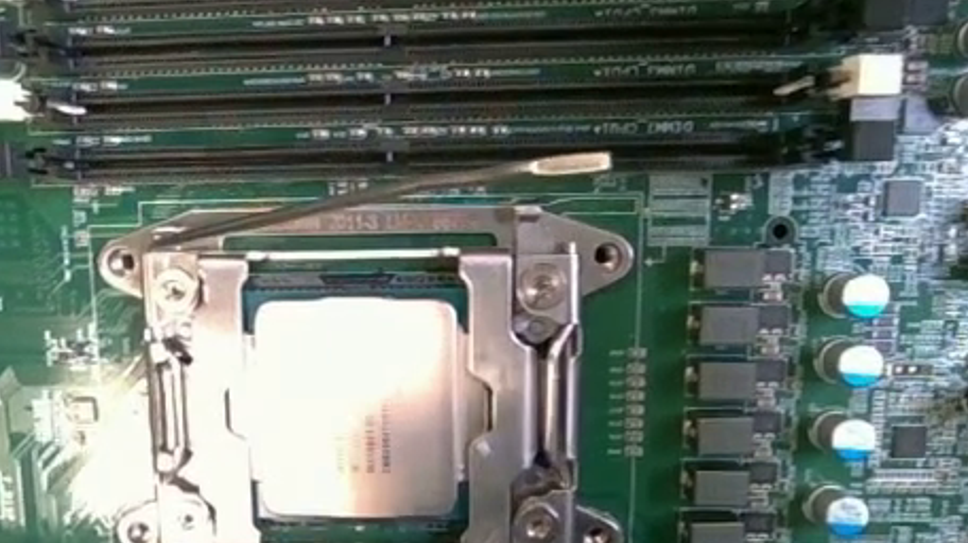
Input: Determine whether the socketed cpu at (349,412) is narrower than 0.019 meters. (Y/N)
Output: N
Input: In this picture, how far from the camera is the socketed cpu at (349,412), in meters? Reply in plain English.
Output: 0.159 meters or so.
